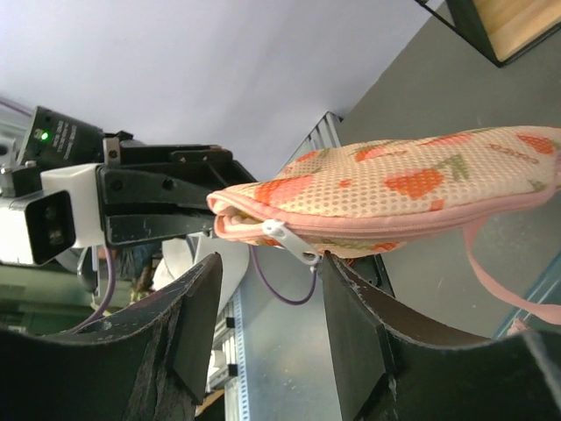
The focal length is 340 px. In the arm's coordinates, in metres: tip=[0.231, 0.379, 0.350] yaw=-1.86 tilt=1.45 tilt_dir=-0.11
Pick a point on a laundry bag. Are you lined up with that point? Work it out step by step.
Laundry bag: pixel (421, 188)
Going straight down, the gripper lands at: (539, 319)
Gap right in the picture ≈ 0.057 m (measured in the arm's xy plane; from this camera angle, the point appears left of the landing spot)
Gap up in the picture ≈ 0.018 m
Picture right, in the arm's axes = (cos(yaw), sin(yaw)) = (cos(-1.86), sin(-1.86)) = (-0.285, -0.958)
Picture up, in the arm's axes = (-sin(yaw), cos(yaw)) = (0.958, -0.285)
Move = gap right * picture right + gap up * picture up = 0.057 * (-0.285, -0.958) + 0.018 * (0.958, -0.285) = (0.001, -0.060) m
New position = tip + move = (0.231, 0.379) + (0.001, -0.060) = (0.232, 0.319) m
Distance to move = sqrt(0.001^2 + (-0.060)^2) = 0.060 m
Lined up (within 0.02 m)? 0.060 >= 0.02, so no
